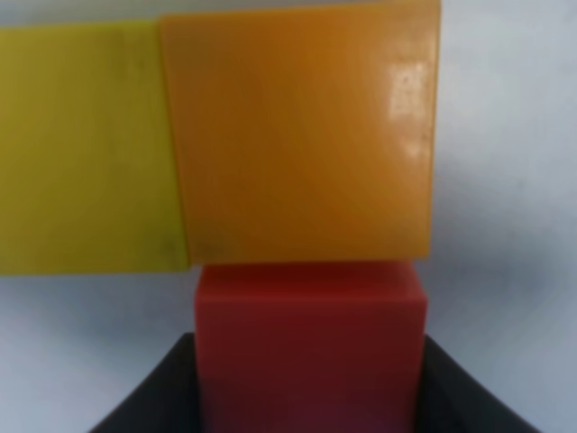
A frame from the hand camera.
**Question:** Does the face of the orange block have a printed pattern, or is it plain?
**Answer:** Plain, with a shiny highlight

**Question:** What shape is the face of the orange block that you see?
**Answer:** The face of the orange block is roughly square.

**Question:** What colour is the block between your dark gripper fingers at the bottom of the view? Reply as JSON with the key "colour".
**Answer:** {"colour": "red"}

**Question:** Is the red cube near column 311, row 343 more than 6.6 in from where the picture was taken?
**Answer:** No

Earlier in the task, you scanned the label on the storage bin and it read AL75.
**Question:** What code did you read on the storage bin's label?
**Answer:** The storage bin's label read AL75.

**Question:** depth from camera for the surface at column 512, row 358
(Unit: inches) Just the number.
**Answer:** 5.8

